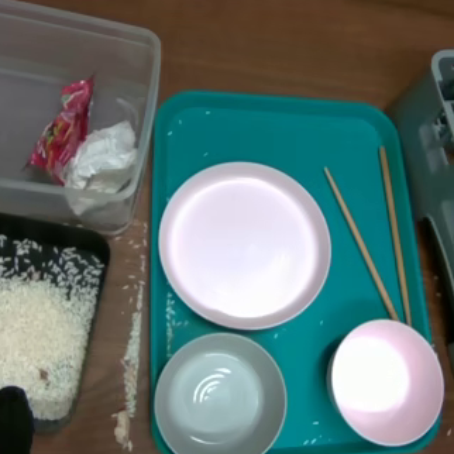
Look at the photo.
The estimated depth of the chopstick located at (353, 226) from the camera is 53.8 cm.
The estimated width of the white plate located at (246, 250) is 18.6 cm.
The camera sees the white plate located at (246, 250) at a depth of 50.6 cm.
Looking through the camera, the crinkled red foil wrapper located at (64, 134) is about 45.9 cm away.
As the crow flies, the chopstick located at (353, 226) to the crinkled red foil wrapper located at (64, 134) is 33.0 cm.
